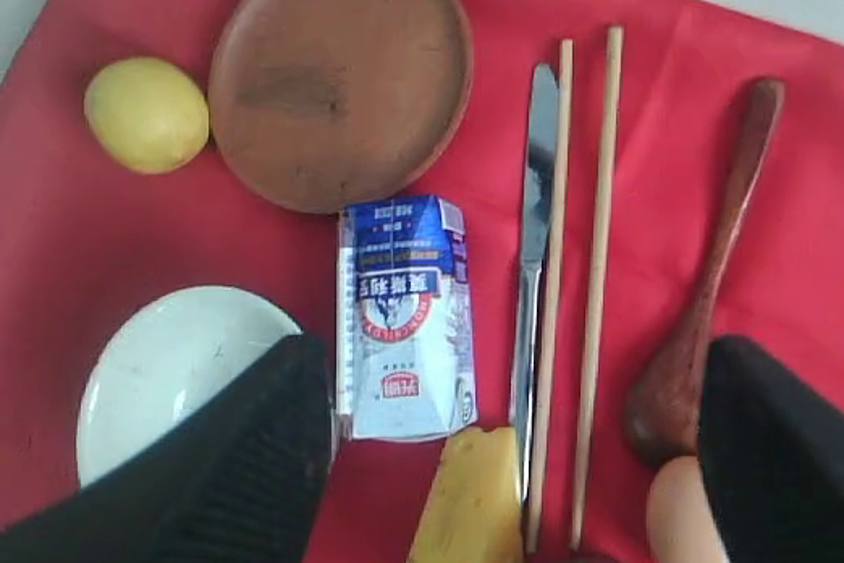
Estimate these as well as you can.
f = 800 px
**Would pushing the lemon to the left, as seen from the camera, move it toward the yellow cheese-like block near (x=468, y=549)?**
no

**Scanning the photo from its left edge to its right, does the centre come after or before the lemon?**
after

